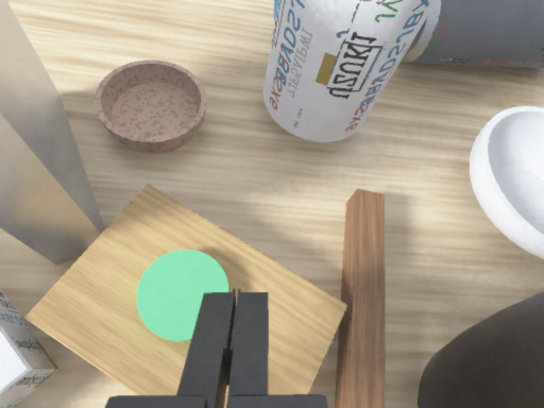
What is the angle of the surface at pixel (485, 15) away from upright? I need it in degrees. roughly 45°
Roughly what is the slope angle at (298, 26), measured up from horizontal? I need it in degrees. roughly 90°
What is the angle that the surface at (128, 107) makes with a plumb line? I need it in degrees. roughly 90°
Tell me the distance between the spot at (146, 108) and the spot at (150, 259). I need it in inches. roughly 3.7 in
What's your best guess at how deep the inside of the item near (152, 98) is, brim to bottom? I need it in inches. roughly 0.5 in
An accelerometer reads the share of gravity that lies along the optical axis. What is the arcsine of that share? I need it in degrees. roughly 62°
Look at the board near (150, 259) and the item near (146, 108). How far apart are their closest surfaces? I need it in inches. roughly 1.0 in
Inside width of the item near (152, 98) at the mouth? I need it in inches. roughly 2.0 in
